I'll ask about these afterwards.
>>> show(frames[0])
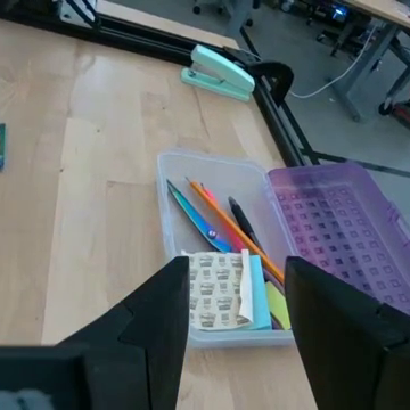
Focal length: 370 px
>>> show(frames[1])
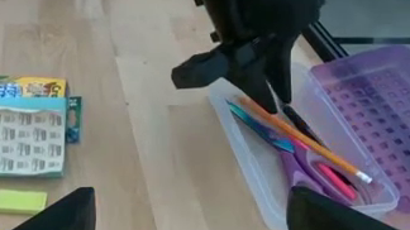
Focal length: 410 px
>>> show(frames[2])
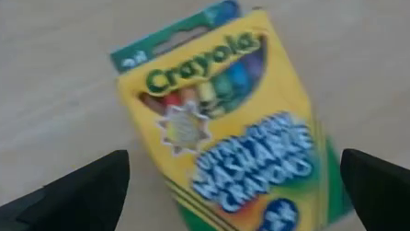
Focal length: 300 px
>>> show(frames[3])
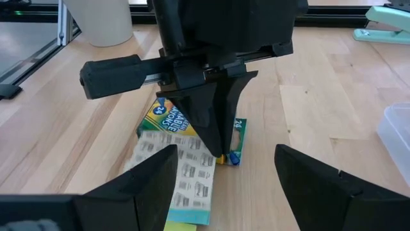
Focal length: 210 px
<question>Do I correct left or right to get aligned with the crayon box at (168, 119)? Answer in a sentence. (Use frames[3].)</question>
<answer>Measured against the claw, the crayon box at (168, 119) lies left.</answer>
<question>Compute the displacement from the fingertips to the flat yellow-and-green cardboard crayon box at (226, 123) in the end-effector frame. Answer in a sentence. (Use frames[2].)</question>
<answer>The TCP reaches the flat yellow-and-green cardboard crayon box at (226, 123) after a tool-frame translation of 0.1 inches to the left, 0.3 inches up and 0.9 inches forward.</answer>
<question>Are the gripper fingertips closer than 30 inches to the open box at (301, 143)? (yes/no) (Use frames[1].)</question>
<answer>Yes.</answer>
